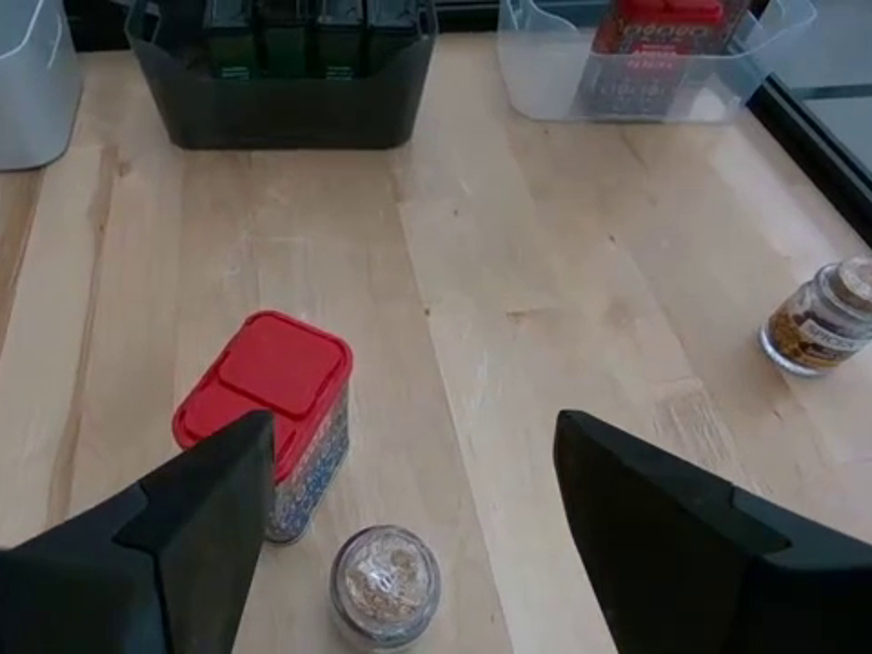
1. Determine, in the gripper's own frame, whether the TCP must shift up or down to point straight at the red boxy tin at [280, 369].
down
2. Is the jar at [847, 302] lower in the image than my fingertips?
no
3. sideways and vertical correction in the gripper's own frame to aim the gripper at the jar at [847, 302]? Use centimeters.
22.7 centimeters to the right; 3.1 centimeters down
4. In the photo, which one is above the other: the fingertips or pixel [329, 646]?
the fingertips
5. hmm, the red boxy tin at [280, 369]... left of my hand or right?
left
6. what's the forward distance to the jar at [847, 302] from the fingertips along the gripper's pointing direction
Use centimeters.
17.4 centimeters
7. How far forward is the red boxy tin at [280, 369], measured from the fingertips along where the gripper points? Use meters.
0.105 meters
